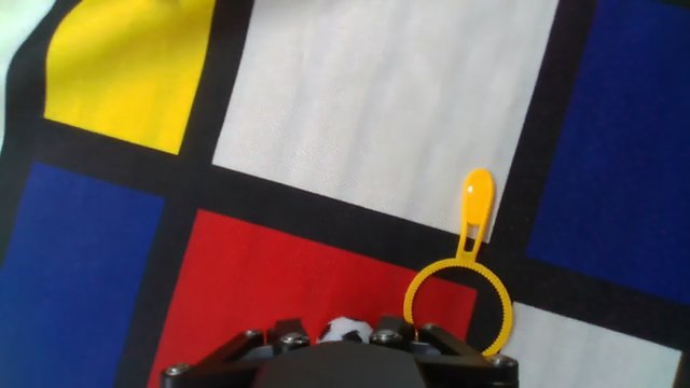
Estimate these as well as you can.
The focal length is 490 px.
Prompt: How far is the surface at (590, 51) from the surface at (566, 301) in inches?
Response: around 5.6 inches

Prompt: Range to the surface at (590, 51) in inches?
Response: around 10.9 inches

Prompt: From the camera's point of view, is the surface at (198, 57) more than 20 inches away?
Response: no

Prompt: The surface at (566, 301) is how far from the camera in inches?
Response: around 10.9 inches

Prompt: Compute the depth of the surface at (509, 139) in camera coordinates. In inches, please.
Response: around 11.0 inches

